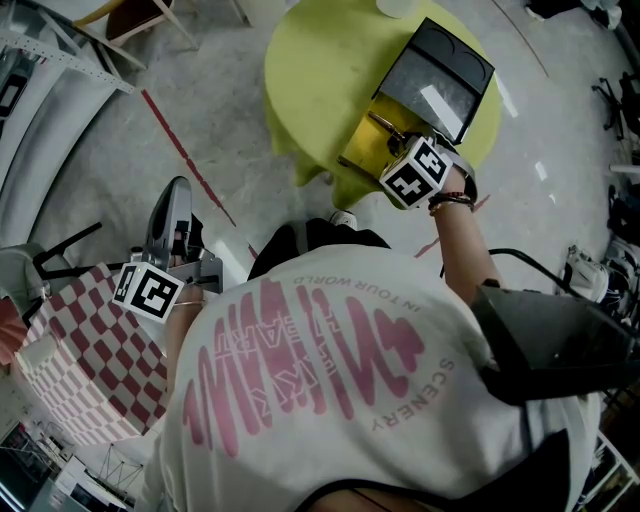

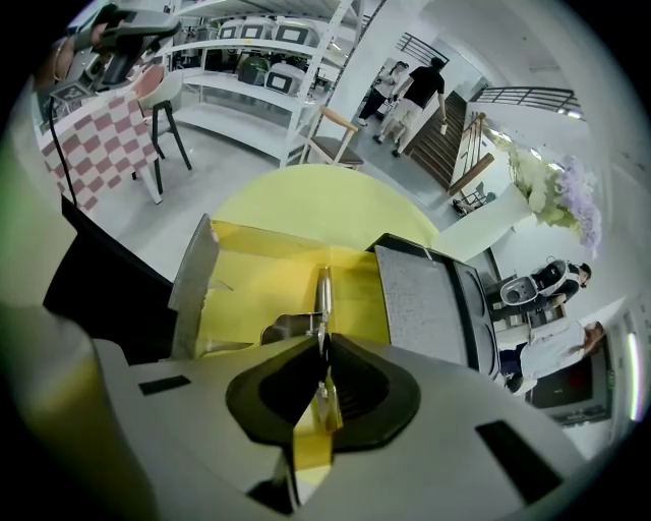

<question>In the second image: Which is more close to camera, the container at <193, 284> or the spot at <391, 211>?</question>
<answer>the container at <193, 284></answer>
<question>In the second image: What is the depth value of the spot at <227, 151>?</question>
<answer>120.6 cm</answer>
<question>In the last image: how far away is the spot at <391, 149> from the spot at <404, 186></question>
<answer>141.9 cm</answer>
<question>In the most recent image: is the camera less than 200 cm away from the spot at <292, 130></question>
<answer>yes</answer>
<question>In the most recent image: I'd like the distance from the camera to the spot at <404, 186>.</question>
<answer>195.5 cm</answer>
